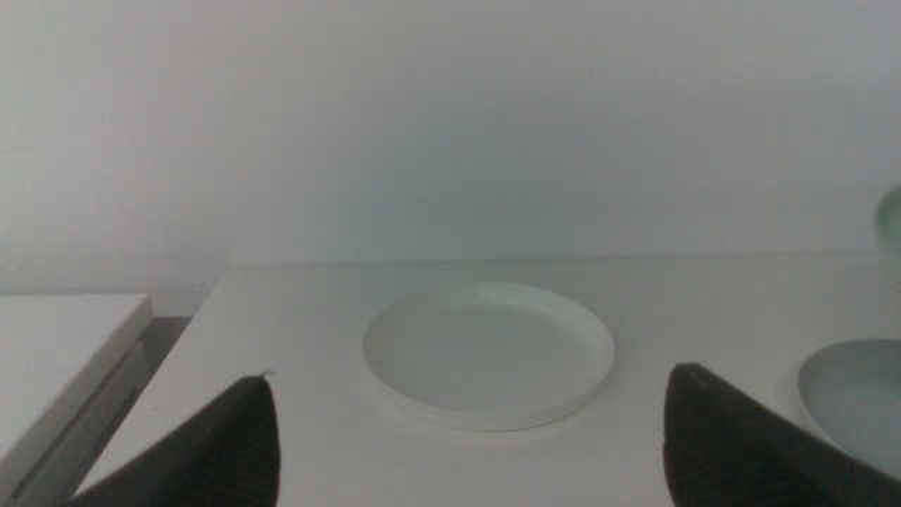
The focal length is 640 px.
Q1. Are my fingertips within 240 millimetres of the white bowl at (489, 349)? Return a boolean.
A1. false

